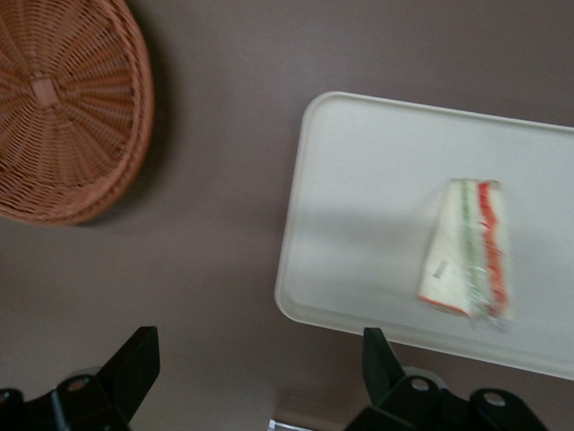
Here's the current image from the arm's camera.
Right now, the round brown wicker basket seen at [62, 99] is 38.7 centimeters from the gripper tips.
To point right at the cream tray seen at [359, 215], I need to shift 9.1 centimeters right and 2.0 centimeters up.
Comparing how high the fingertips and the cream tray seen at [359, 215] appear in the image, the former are lower.
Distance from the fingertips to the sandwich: 29.9 centimeters.
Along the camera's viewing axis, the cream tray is 38.8 centimeters out.
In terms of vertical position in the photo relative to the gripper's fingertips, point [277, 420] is further down.
